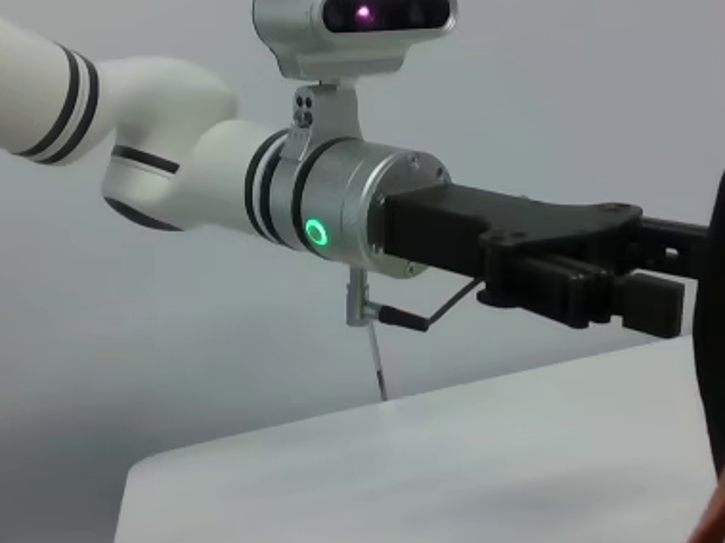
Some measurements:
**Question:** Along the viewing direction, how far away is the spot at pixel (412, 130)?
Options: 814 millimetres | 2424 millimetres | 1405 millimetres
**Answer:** 814 millimetres

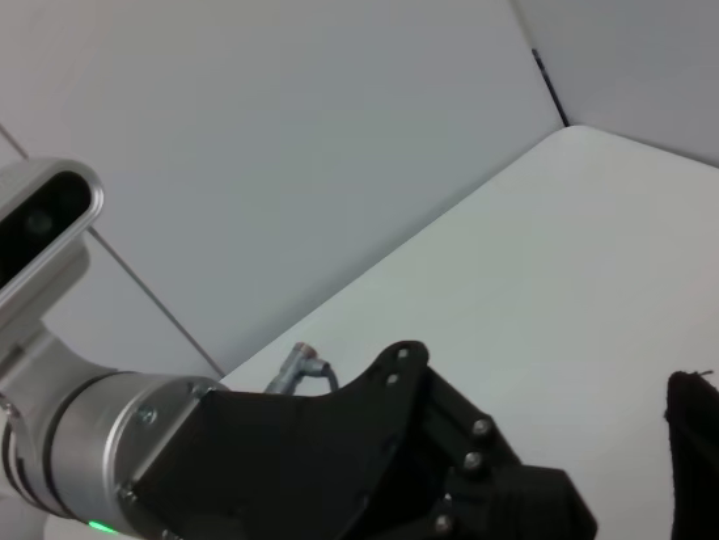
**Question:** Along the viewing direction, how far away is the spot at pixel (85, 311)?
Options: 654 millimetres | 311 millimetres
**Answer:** 654 millimetres

